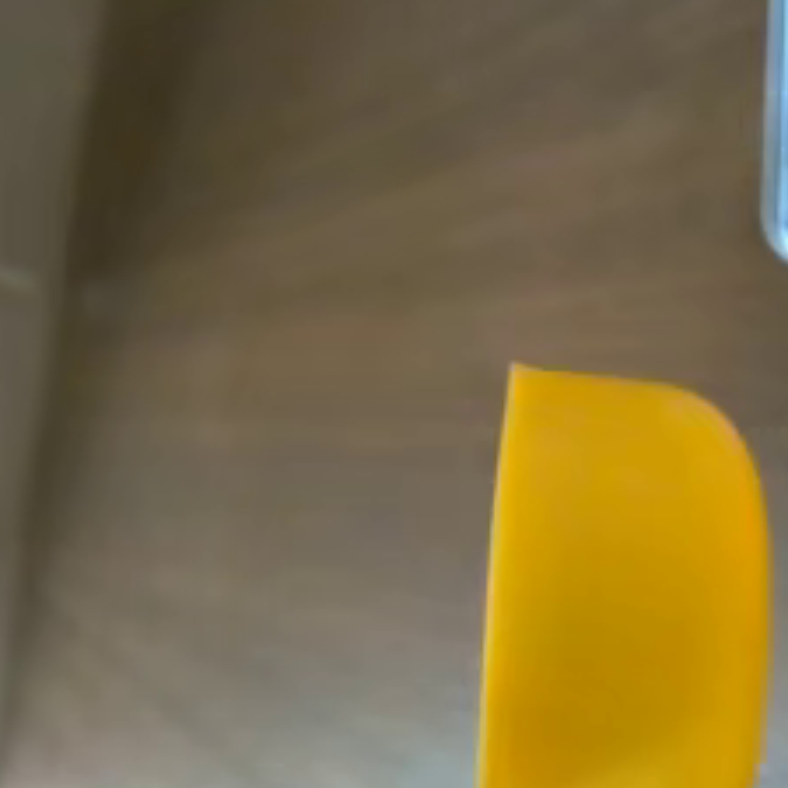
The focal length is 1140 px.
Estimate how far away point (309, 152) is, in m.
0.507
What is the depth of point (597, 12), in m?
0.343
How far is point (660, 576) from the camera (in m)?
0.112
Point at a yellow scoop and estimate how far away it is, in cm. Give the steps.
Position in the image: (628, 600)
Opposite edges: (488, 628), (765, 643)
Size in the image = sqrt((765 - 488)^2 + (643 - 628)^2) = 277 px
True size ≈ 2.8 cm
Distance from the camera = focal length * true size / size in the image = 1140 * 2.8 / 277 = 11.5 cm
